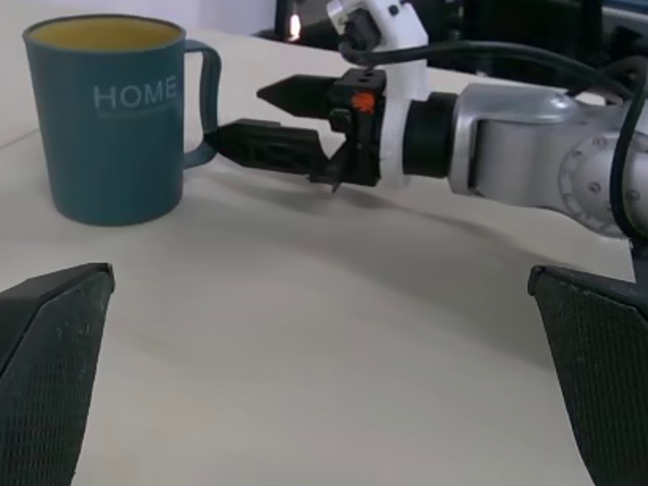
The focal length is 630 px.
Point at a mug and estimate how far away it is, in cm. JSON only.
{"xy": [106, 72], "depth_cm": 29.7}
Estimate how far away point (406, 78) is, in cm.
32.5
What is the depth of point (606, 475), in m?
0.08
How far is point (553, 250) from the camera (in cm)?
34.4
